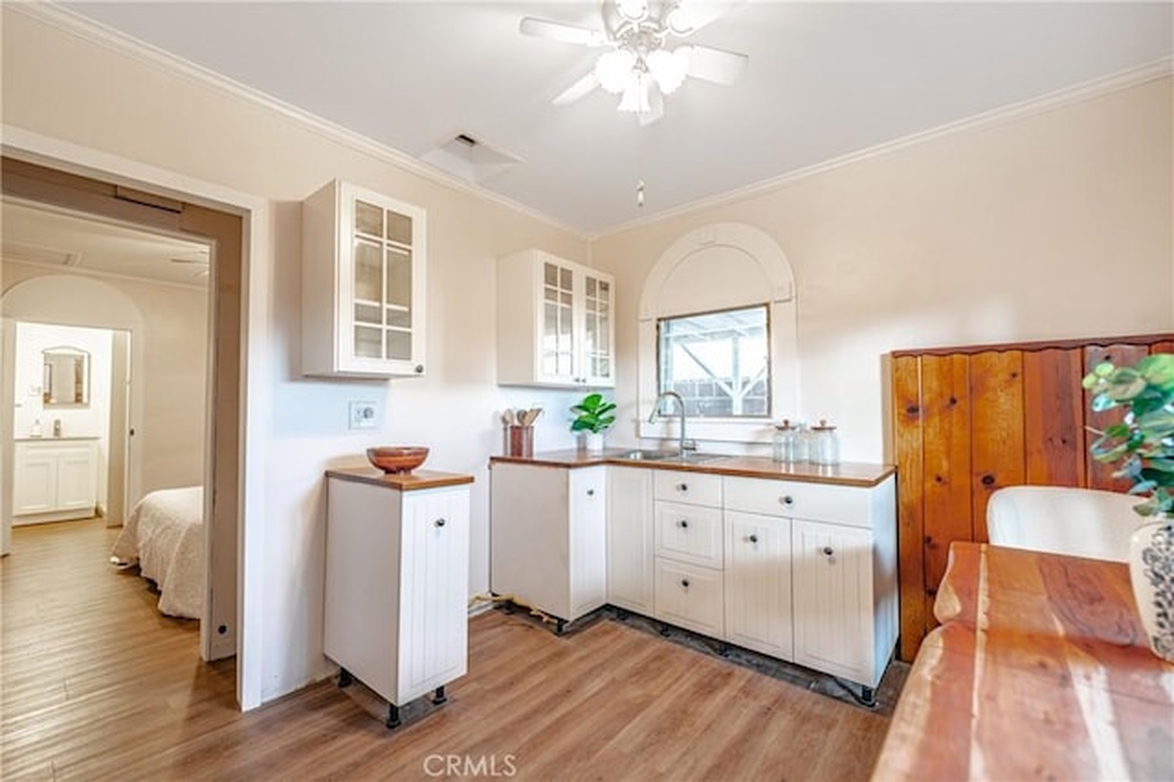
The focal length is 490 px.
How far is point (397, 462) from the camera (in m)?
2.006
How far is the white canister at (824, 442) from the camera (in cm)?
250.2
